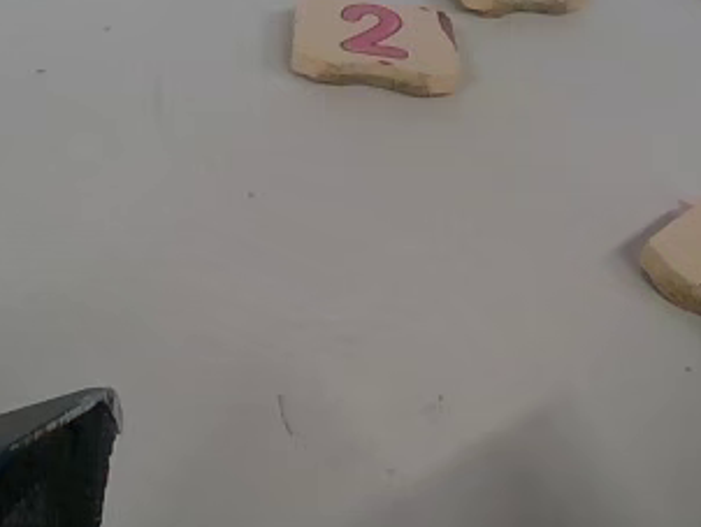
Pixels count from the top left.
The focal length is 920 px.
Q: Work out how far point (472, 45) is from the camera's viewpoint.
a) 95.7 centimetres b) 20.4 centimetres c) 34.1 centimetres d) 57.2 centimetres
A: b
Q: Say how far point (360, 172) is from point (641, 363).
a) 0.7 centimetres b) 1.4 centimetres c) 5.8 centimetres d) 2.8 centimetres
A: c
Q: Work out how far point (312, 525) is from the camera's viewpoint.
a) 2.7 centimetres b) 11.2 centimetres c) 5.5 centimetres
A: b
Q: Point (193, 363) is how far from the camera?
a) 41.4 centimetres b) 75.0 centimetres c) 12.6 centimetres d) 22.9 centimetres
A: c
